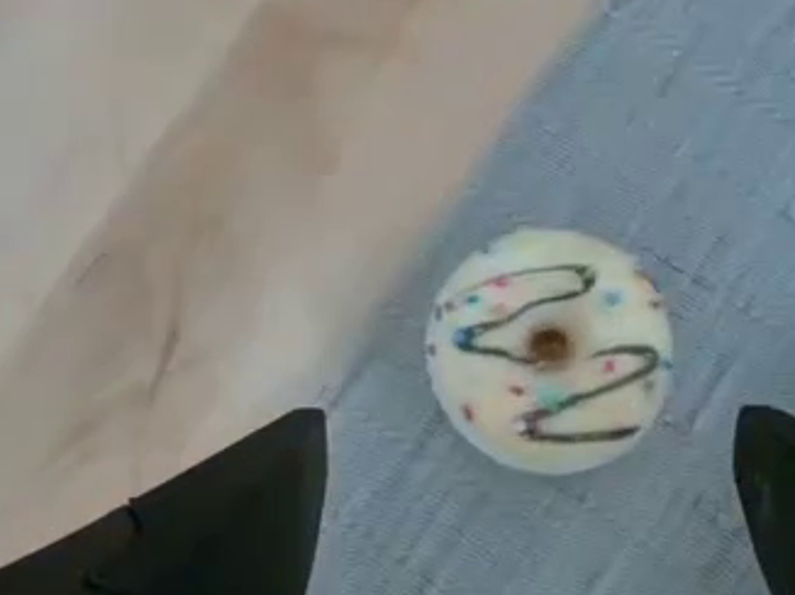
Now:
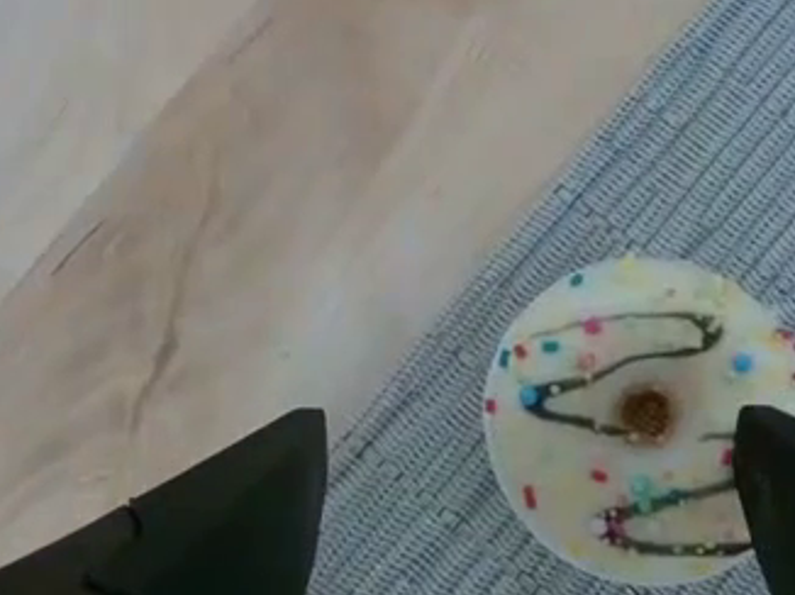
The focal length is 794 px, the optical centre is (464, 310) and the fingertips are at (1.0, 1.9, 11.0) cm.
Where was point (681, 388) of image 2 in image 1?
[572, 322]
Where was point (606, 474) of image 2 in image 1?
[522, 388]
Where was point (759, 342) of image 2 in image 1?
[624, 281]
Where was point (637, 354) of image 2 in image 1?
[536, 300]
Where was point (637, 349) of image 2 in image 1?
[536, 296]
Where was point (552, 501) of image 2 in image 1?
[484, 412]
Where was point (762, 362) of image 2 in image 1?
[627, 295]
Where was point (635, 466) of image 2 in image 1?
[543, 381]
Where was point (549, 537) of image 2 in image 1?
[485, 441]
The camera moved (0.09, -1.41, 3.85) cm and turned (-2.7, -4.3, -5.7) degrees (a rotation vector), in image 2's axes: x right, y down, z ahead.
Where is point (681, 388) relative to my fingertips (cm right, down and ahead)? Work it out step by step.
Same point in image 1: (572, 322)
Lens distortion: small
Without the rotation = (572, 322) rotated by (2.7, 4.3, 5.7) degrees = (633, 298)
Parallax in y = 298 - 388 = -90 px
Pixels from centre = 298 - 310 = -12 px
Depth = (focal length * move down - pixels from centre * move ahead) / parallax = (794 * (-1.41) - (-12) * 3.85) / (-90) = (-1119.54 - (-46.2)) / (-90) = -1073.34 / (-90) = 11.9 cm
Right of the camera = (x - centre x) * depth / focal length = (681 - 464) * 11.9 / 794 = 3.3 cm
Down from the camera = (y - centre y) * depth / focal length = (388 - 310) * 11.9 / 794 = 1.2 cm
Offset = (right, down, depth) - fingertips = (3.3, 1.2, 11.9) - (1.0, 1.9, 11.0) = (2.3, -0.7, 0.9) cm
Would the fingertips close on that exact spot? maybe
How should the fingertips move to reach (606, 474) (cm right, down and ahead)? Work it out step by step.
Same point in image 1: (522, 388)
Lens distortion: small
Without the rotation = (522, 388) rotated by (2.7, 4.3, 5.7) degrees = (576, 359)
Parallax in y = 359 - 474 = -115 px
Pixels from centre = 359 - 310 = 49 px
Depth = (focal length * move down - pixels from centre * move ahead) / parallax = (794 * (-1.41) - 49 * 3.85) / (-115) = (-1119.54 - 188.65) / (-115) = -1308.19 / (-115) = 11.4 cm
Right of the camera = (x - centre x) * depth / focal length = (606 - 464) * 11.4 / 794 = 2.0 cm
Down from the camera = (y - centre y) * depth / focal length = (474 - 310) * 11.4 / 794 = 2.4 cm
Offset = (right, down, depth) - fingertips = (2.0, 2.4, 11.4) - (1.0, 1.9, 11.0) = (1.0, 0.5, 0.4) cm
Would the fingertips close on that exact spot? yes
